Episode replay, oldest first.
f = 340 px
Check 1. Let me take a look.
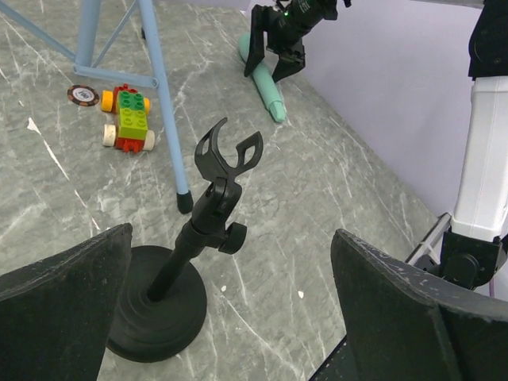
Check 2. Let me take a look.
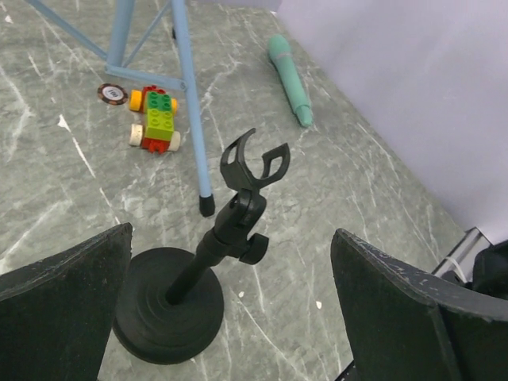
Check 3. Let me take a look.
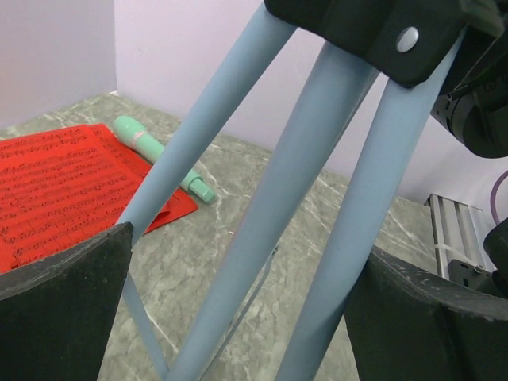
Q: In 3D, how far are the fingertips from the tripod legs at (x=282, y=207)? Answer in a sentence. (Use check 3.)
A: I estimate 4.0 cm.
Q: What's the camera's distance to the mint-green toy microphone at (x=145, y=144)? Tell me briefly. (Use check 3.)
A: Somewhere near 54.5 cm.
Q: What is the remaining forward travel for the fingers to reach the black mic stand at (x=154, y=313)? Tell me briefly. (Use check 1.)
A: About 3.3 cm along the axis.
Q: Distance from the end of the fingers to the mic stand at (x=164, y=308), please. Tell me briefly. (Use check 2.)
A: Around 20.9 cm to the mic stand at (x=164, y=308).
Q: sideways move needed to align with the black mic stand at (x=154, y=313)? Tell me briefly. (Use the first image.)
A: 7.8 cm to the left, roughly.
